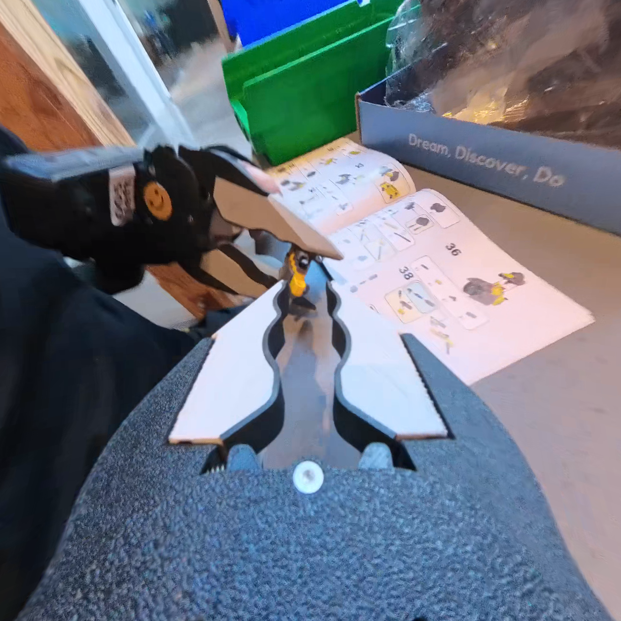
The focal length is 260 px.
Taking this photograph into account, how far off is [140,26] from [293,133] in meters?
6.189

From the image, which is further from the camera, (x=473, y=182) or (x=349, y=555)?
(x=473, y=182)

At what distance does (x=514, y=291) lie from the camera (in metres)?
0.187

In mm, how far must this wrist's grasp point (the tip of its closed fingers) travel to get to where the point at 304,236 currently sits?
41

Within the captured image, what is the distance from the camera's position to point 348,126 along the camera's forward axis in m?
0.383

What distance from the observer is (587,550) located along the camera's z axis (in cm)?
11.3

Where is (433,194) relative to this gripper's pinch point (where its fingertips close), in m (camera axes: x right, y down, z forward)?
(0.116, -0.096, 0.093)

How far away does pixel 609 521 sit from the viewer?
4.57 inches

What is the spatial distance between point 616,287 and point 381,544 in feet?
0.777

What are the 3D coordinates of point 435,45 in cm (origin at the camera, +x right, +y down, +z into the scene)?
(11.9, -25.2, 24.8)

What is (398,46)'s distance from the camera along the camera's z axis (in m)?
0.274

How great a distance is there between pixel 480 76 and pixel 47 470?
1.475ft

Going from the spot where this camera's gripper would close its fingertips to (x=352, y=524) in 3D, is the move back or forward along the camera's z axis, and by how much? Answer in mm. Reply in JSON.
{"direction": "back", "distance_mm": 108}

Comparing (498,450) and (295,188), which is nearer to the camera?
(498,450)

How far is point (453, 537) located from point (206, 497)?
44 millimetres

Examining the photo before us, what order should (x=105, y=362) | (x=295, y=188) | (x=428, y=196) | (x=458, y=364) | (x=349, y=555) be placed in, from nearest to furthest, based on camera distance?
(x=349, y=555) < (x=458, y=364) < (x=105, y=362) < (x=428, y=196) < (x=295, y=188)

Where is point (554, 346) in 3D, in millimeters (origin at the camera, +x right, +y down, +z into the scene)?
(151, 23, 162)

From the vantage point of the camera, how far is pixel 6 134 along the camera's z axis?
242 millimetres

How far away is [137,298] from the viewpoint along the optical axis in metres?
1.466

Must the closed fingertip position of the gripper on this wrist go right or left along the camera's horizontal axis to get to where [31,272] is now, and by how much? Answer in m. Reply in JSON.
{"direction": "left", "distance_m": 0.196}

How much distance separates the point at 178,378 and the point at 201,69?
20.613 ft

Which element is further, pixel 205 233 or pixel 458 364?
pixel 205 233

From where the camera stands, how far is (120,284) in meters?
0.377

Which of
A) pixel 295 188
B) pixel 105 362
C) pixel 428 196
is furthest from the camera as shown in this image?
pixel 295 188

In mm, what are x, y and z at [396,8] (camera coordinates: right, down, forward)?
(131, -463, 400)

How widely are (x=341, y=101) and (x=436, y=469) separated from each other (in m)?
0.436

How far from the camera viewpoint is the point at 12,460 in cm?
14.1
